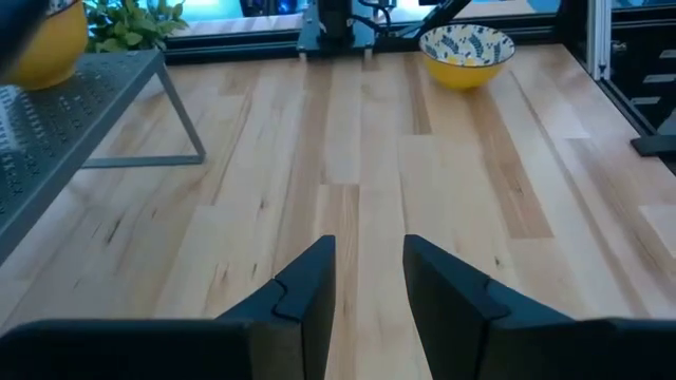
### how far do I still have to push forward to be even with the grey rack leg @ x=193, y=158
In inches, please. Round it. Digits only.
12

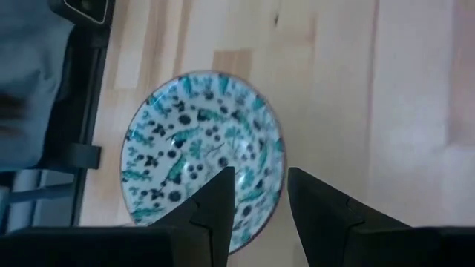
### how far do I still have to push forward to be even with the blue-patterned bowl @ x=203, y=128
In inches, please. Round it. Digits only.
4

